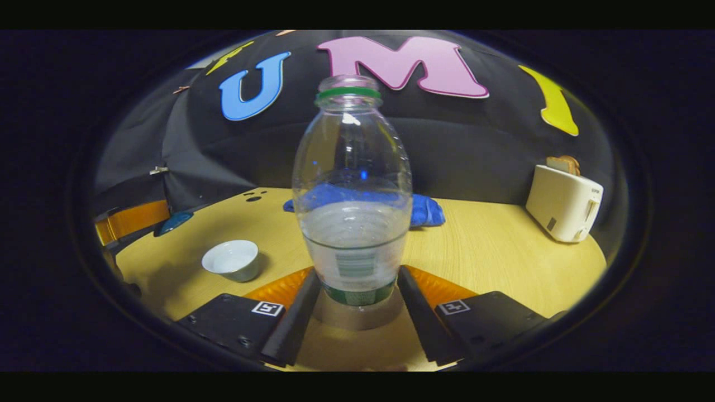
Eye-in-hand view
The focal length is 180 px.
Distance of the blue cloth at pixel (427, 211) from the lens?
31.3 centimetres
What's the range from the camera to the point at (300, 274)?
13.4 centimetres
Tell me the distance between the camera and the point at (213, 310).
6.0 centimetres
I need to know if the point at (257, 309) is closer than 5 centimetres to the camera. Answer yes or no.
no
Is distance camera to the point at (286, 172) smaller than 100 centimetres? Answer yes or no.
yes
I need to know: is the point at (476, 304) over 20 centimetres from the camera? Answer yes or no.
no
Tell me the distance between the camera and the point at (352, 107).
8.2 centimetres
